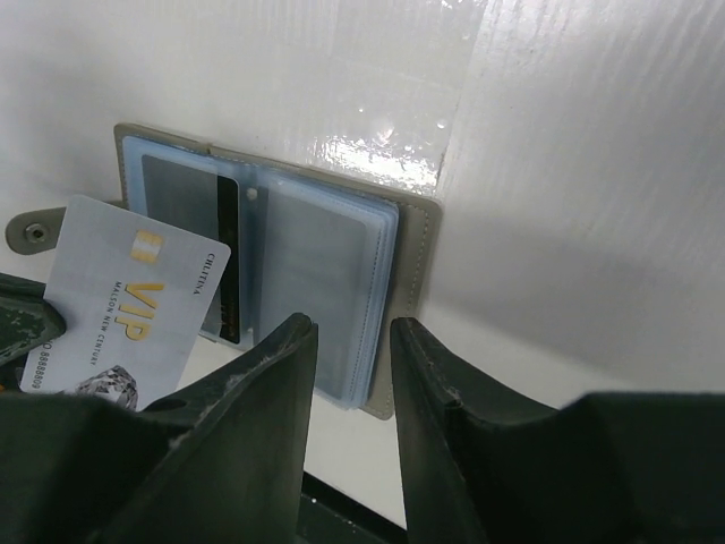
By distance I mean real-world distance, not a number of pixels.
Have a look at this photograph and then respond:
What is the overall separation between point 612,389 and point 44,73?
0.291m

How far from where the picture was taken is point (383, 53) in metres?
0.147

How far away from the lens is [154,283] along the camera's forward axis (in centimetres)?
16.4

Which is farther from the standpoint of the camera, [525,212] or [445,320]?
[445,320]

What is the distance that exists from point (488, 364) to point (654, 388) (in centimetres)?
5.6

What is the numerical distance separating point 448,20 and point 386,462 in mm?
194

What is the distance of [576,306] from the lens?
152 millimetres

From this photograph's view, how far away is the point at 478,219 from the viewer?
6.08 inches

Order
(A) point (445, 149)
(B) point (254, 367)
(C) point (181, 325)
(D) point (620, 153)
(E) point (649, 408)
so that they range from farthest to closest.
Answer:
1. (C) point (181, 325)
2. (A) point (445, 149)
3. (D) point (620, 153)
4. (B) point (254, 367)
5. (E) point (649, 408)

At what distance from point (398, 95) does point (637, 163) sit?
76 millimetres

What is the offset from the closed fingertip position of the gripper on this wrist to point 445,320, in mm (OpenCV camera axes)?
(36, 2, 26)

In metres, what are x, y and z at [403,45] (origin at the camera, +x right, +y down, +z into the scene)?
(0.014, -0.072, 0.143)

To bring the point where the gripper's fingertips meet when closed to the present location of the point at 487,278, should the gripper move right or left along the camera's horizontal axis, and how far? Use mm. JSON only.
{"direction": "right", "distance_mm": 49}

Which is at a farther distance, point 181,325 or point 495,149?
point 181,325

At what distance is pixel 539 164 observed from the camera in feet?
0.457

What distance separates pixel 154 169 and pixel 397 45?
0.121 meters

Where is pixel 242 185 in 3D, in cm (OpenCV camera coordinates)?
(-4.8, -3.4, 18.2)

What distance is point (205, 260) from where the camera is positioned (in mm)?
166

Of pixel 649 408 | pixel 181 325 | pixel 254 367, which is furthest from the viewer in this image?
pixel 181 325

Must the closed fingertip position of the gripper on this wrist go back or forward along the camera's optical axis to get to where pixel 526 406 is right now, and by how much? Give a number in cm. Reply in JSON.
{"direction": "back", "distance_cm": 7.5}

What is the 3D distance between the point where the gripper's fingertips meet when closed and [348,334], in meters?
0.036

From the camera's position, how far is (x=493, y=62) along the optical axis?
13.4 cm

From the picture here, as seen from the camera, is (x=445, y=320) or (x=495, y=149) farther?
(x=445, y=320)

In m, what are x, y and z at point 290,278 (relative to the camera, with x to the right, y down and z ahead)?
(-0.029, 0.004, 0.187)

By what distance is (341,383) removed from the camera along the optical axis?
0.196m

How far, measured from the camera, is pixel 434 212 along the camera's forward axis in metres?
0.159
